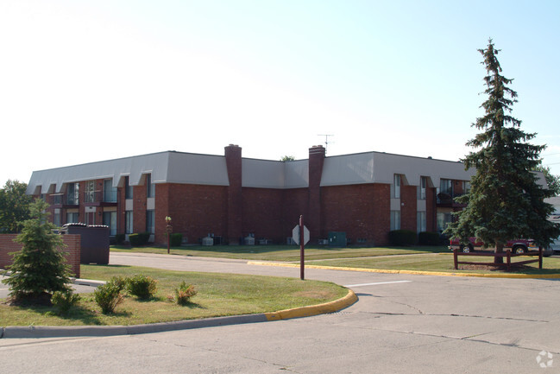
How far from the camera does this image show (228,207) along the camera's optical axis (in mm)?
46812

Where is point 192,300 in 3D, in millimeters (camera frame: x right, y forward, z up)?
(-1956, 12867, -2538)

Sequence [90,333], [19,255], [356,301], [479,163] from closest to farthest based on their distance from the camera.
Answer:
[90,333]
[19,255]
[356,301]
[479,163]

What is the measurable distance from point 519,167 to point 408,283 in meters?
8.20

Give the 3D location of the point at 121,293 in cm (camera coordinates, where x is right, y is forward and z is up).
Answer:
(-365, 1318, -244)

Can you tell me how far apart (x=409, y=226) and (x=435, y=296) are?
31.3m

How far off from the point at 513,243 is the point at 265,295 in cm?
2406

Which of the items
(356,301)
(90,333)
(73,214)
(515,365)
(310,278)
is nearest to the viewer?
(515,365)

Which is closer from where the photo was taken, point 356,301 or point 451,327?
point 451,327

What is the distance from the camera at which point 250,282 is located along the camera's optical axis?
16234mm

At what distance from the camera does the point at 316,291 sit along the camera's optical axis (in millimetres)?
14602

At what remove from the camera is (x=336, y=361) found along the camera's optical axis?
756cm

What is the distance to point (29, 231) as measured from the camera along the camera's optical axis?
1178cm

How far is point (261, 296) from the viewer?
13727mm

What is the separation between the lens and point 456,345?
28.6ft

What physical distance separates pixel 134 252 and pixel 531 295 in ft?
98.7

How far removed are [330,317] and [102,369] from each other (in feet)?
19.1

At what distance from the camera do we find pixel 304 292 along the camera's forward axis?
567 inches

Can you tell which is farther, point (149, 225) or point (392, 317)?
point (149, 225)

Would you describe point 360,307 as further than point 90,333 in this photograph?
Yes

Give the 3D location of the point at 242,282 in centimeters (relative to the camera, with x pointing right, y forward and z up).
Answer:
(-108, 1623, -271)

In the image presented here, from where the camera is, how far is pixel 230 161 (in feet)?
154

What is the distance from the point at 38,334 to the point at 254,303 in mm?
4777
